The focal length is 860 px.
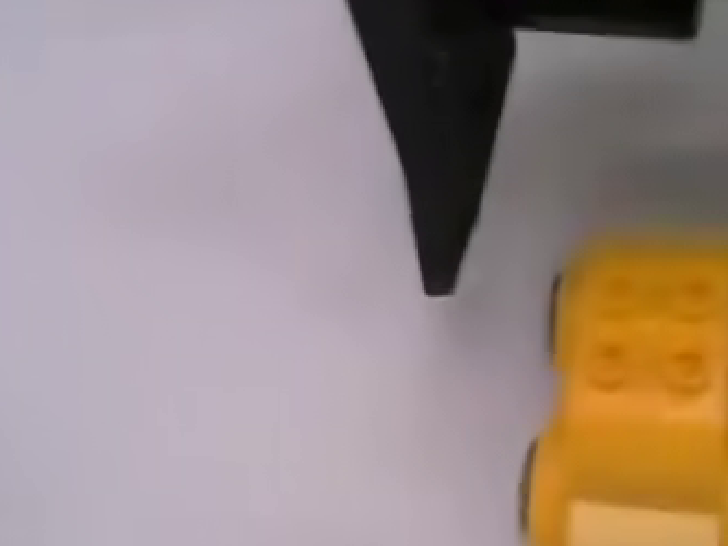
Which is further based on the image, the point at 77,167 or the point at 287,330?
the point at 77,167

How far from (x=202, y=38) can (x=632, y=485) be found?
0.257 metres

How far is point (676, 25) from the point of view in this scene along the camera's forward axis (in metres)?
0.202

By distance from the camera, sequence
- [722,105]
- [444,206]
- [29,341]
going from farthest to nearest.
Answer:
1. [29,341]
2. [722,105]
3. [444,206]

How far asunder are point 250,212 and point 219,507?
102mm

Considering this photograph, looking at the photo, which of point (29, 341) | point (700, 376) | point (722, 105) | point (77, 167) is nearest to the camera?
point (700, 376)

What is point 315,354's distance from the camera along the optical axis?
265mm

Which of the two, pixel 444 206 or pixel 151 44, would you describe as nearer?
pixel 444 206

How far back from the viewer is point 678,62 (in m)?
0.272

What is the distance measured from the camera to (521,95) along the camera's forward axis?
28.7 cm

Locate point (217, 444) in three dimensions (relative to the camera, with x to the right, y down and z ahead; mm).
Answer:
(-43, 52, 261)

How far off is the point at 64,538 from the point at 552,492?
15.5 cm

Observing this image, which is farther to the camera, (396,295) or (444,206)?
(396,295)

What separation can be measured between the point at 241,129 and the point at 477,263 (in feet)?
0.363

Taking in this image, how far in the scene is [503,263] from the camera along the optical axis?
25.8 centimetres

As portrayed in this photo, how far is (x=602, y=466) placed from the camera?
0.174m

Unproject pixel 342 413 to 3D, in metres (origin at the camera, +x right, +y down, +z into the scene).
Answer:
(-0.006, 0.041, 0.251)

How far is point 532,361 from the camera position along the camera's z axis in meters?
0.239

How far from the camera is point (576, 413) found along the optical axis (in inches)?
6.95

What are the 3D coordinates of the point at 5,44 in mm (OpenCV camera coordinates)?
(-151, -97, 393)

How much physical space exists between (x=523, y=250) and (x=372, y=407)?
2.59 inches

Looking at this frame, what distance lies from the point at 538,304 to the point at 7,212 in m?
0.208

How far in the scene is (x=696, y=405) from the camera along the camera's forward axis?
0.163 meters
